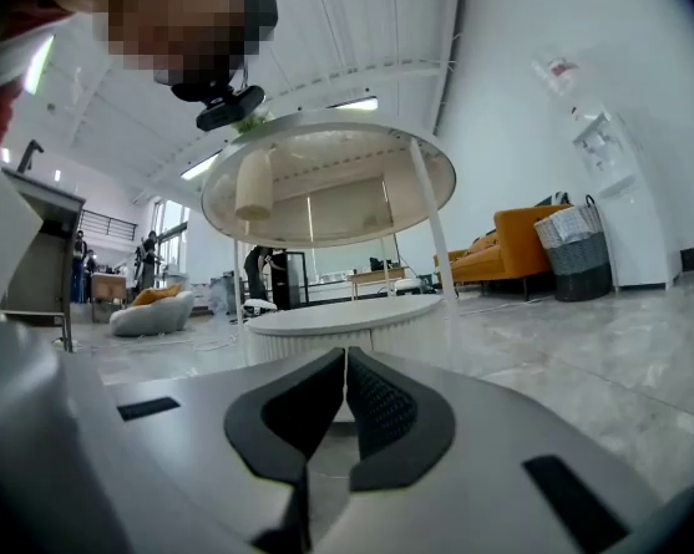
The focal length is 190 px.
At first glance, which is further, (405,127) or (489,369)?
(489,369)

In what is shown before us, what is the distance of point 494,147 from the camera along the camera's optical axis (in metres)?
1.36

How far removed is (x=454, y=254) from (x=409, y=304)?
239.7 centimetres

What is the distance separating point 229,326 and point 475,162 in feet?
11.24

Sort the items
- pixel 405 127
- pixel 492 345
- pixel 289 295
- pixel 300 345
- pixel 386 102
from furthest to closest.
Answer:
pixel 289 295 > pixel 386 102 > pixel 492 345 > pixel 300 345 > pixel 405 127

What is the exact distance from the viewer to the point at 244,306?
2.19m

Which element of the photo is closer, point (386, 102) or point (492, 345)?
point (492, 345)

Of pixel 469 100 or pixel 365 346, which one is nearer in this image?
pixel 365 346

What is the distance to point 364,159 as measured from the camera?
0.26 metres

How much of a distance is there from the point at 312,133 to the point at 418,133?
0.14m

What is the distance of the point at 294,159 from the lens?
24.3cm

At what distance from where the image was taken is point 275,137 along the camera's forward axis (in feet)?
0.58

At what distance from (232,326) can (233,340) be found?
0.73 metres

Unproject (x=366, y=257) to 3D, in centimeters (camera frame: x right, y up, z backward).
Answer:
(39.3, 39.0, -366.5)

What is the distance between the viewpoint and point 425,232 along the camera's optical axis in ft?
10.79

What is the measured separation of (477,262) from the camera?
1.21 meters

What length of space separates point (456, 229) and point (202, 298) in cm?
537.2

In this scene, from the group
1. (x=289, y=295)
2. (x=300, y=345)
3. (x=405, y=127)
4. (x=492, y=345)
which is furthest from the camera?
(x=289, y=295)

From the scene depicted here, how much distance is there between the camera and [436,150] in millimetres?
227

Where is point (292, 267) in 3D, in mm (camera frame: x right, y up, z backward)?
(-991, 172, -3325)

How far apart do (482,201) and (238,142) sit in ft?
8.56

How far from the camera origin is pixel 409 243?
3.38m

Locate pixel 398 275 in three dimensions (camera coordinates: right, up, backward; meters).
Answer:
(0.738, 0.012, -2.668)
